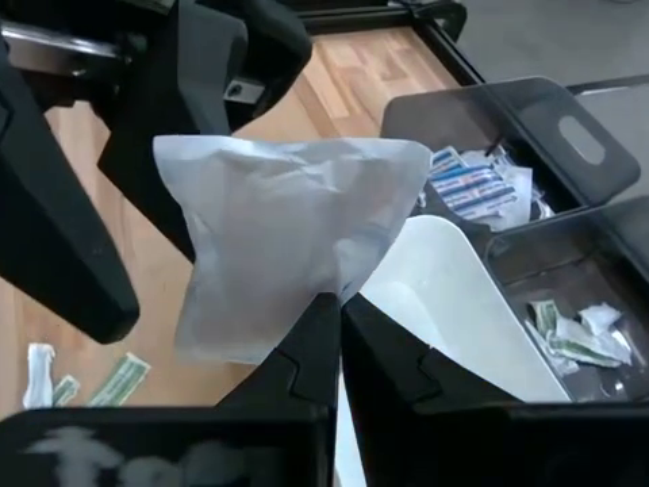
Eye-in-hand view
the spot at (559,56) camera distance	2332mm
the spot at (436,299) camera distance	343mm
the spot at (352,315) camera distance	90mm
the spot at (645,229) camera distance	376mm
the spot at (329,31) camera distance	562mm
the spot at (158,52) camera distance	115mm
